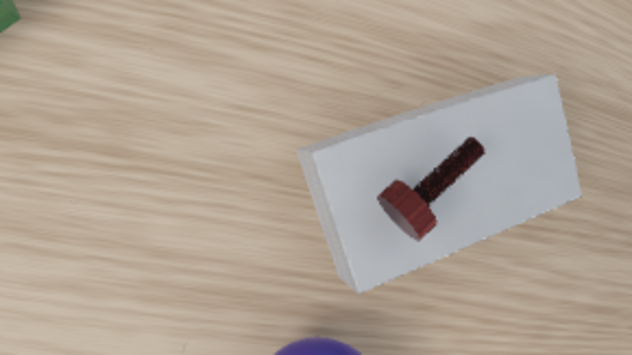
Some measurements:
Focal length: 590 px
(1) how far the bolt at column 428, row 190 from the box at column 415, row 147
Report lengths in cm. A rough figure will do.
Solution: Looks like 2 centimeters.
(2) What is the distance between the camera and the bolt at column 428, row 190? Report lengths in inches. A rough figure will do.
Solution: It's 9 inches away.
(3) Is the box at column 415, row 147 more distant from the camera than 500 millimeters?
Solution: no
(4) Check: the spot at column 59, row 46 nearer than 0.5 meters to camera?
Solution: yes
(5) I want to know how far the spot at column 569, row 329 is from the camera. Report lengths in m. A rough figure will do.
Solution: 0.30 meters or so.
